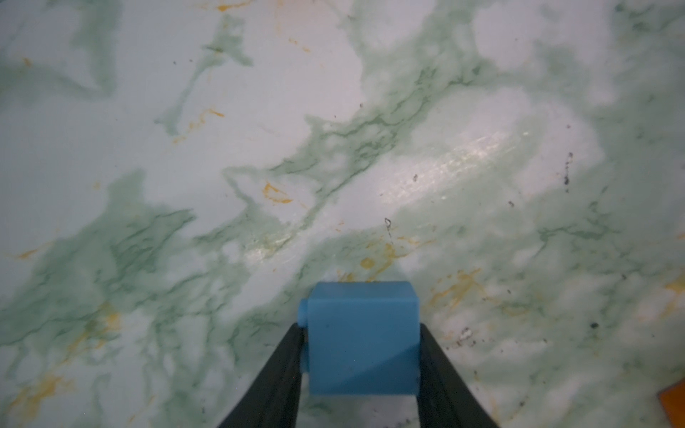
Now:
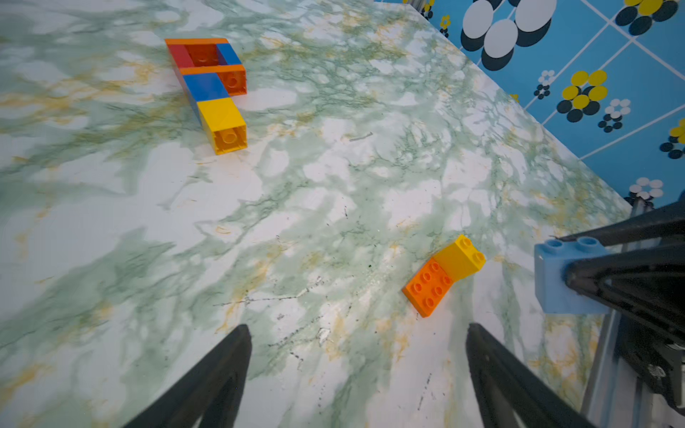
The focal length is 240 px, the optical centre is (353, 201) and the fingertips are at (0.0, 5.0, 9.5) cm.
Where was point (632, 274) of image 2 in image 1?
out of view
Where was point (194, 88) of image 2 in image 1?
out of view
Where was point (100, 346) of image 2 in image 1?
[117, 370]
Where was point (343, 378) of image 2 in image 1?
out of view
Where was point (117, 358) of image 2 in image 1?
[142, 393]
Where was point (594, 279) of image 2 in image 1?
out of view
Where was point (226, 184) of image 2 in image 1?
[281, 71]
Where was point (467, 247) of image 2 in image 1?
out of view
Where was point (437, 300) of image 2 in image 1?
out of view
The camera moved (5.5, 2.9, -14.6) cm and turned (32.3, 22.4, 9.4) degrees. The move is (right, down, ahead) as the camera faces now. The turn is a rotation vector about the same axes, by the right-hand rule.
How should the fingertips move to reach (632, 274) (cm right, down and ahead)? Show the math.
In image 1: out of view, so can't triangulate
Depth ~ 12.4 cm
Right of the camera ~ 14.4 cm
Down from the camera ~ 3.6 cm
Offset = (right, down, depth) - fingertips = (14.4, 3.6, 12.4) - (0.0, 5.0, 9.5) = (14.4, -1.4, 2.9) cm
If I closed now, would that point be between the fingertips? no
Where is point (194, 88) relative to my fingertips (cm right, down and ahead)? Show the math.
In image 1: out of view, so can't triangulate
Depth ~ 24.1 cm
Right of the camera ~ -16.1 cm
Down from the camera ~ -10.7 cm
Offset = (right, down, depth) - fingertips = (-16.1, -10.7, 24.1) - (0.0, 5.0, 9.5) = (-16.1, -15.7, 14.6) cm
If I closed now, would that point be between the fingertips? no
